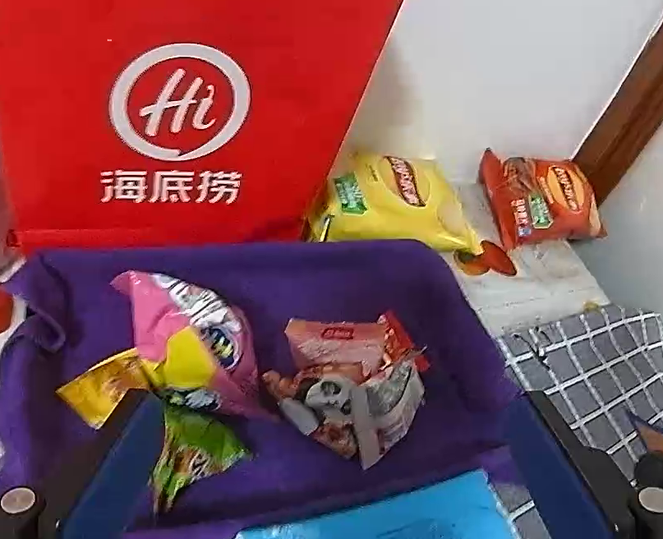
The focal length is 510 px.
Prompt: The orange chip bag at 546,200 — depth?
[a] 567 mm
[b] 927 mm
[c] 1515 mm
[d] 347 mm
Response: a

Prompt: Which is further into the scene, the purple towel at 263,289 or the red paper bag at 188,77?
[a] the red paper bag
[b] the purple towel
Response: b

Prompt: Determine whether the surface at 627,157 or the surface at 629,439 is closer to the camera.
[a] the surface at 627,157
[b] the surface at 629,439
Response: b

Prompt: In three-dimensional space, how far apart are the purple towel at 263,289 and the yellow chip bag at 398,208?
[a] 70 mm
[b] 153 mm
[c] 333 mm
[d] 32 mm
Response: b

